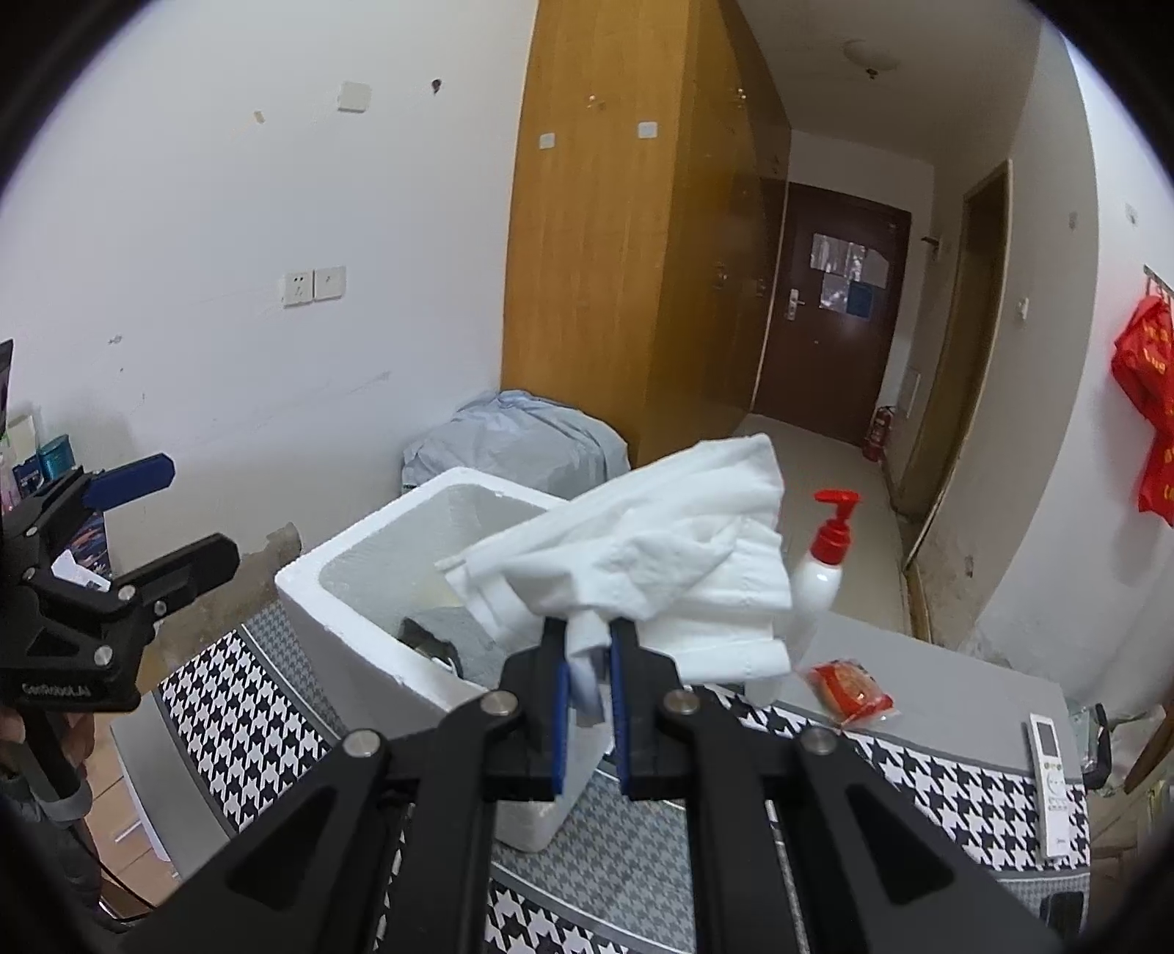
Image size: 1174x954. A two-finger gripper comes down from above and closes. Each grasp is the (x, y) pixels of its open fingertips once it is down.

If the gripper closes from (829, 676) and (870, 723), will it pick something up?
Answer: No

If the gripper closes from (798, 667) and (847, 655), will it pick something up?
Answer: No

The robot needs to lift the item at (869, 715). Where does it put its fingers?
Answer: [[806, 669], [867, 730]]

